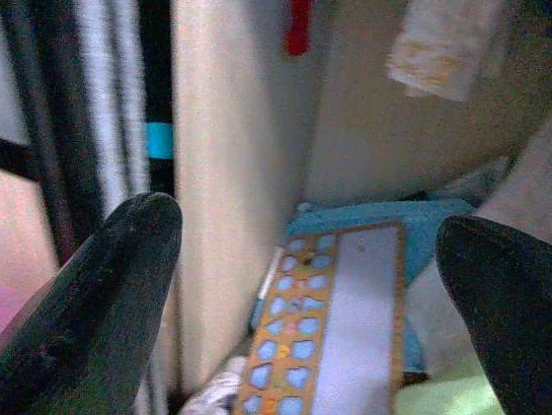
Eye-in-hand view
How far is the surface at 247,83 from me, looking through this camera? Reply in plain English.
Answer: Close to 0.412 meters.
How do the blue box near 414,220 and the surface at 240,115 compare, which is closer to the camera? Reply in plain English.
Answer: The surface at 240,115 sits closer.
Verify: the surface at 490,322 has smaller depth from the camera than the surface at 319,122. (yes/no)
Answer: yes
